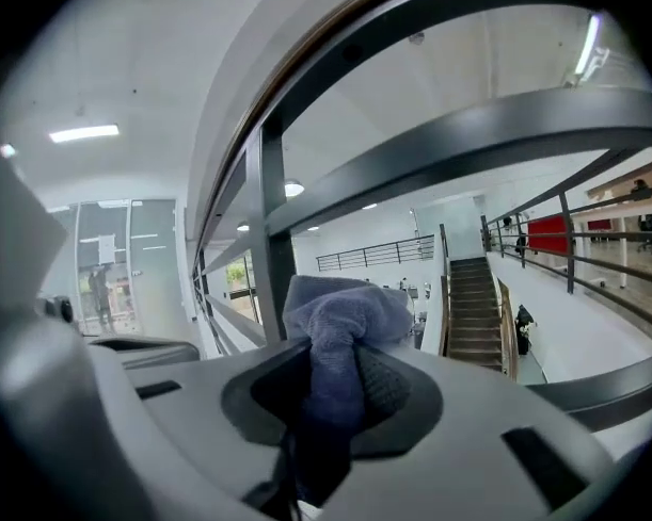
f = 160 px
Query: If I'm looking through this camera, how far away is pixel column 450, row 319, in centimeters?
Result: I'd estimate 346.5 cm.
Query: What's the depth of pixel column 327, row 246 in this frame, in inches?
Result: I'd say 363.8 in.
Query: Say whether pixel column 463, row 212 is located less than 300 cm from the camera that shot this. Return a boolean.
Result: false
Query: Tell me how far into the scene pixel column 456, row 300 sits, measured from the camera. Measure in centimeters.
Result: 371.3 cm from the camera.
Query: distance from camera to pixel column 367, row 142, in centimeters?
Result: 392.6 cm.
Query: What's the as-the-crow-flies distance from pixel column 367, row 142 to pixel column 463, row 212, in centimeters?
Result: Around 535.7 cm.
